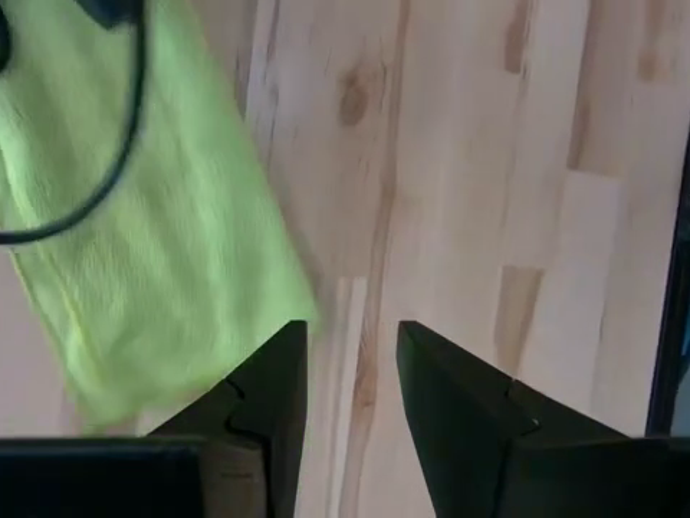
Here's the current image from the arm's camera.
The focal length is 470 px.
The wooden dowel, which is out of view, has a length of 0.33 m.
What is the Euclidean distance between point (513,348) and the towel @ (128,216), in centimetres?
26.7 centimetres
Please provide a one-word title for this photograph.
Workbench
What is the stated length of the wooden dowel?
0.33 m
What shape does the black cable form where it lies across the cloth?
A curved arc
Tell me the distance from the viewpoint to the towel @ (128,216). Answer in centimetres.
26.6 centimetres
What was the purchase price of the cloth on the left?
The photo cannot show its price.
